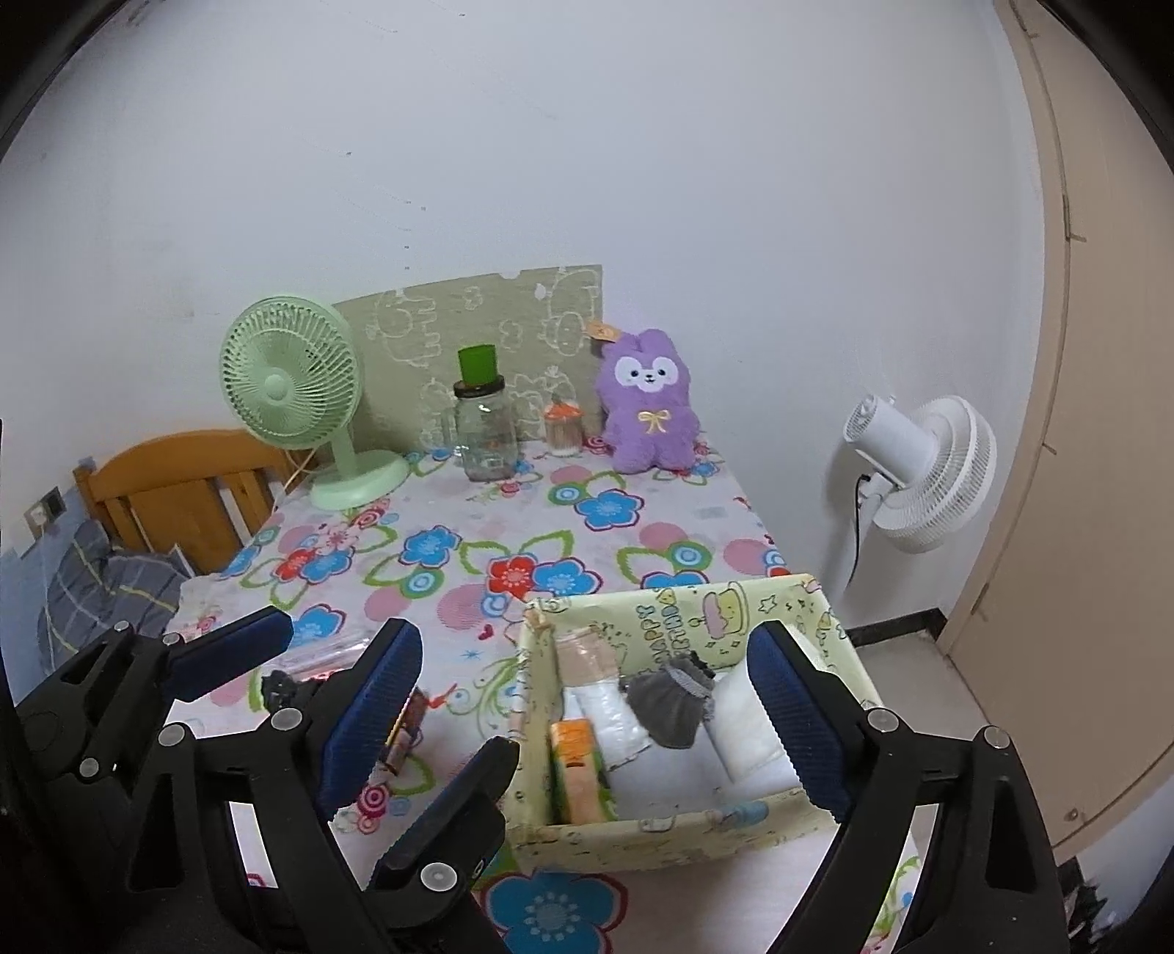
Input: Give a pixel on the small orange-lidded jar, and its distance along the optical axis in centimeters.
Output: (563, 430), 67 cm
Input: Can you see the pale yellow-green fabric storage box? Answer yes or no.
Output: Yes
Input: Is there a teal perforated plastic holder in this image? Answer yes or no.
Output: No
